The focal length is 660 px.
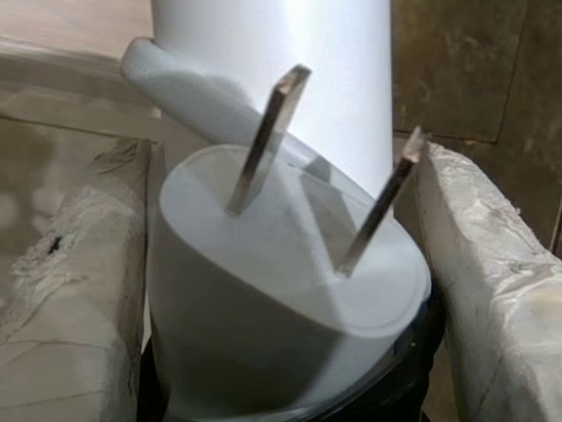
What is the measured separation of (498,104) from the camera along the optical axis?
23.34 inches

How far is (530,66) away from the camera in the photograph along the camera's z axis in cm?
56.3

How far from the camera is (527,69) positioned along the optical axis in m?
0.568

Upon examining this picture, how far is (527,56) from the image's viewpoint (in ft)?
1.869

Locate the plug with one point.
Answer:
[279,283]

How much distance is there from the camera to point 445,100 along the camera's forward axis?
658mm
